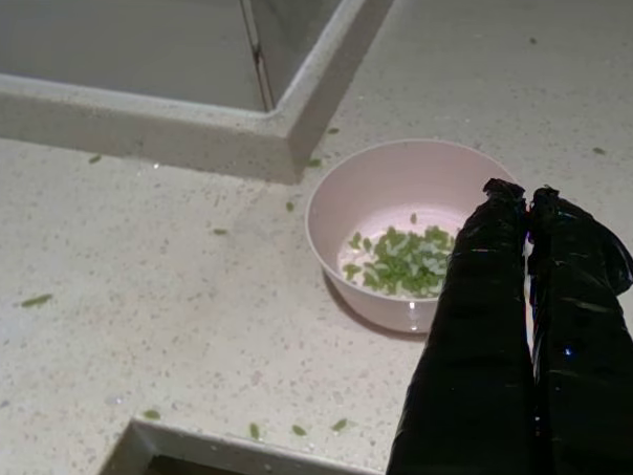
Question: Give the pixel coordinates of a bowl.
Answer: column 392, row 197

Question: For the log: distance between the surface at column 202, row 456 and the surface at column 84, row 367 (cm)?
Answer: around 7.6 cm

